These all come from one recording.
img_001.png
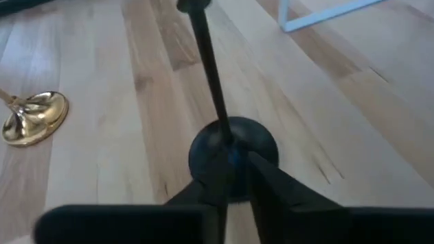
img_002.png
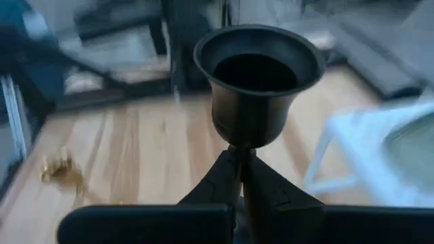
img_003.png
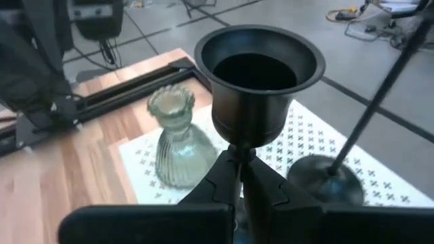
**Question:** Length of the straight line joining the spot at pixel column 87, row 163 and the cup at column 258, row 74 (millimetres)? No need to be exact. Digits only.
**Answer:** 450

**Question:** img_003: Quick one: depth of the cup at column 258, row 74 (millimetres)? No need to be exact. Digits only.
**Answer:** 100

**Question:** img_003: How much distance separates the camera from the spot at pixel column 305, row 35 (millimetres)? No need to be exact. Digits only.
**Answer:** 2533

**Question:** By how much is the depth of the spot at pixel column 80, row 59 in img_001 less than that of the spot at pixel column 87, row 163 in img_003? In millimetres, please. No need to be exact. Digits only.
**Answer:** 155

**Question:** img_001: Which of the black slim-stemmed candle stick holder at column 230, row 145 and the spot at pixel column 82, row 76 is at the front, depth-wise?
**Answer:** black slim-stemmed candle stick holder at column 230, row 145

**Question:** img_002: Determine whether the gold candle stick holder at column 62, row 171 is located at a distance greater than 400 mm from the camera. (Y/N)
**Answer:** N.

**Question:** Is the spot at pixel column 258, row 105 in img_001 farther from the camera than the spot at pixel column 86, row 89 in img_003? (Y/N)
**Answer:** N.

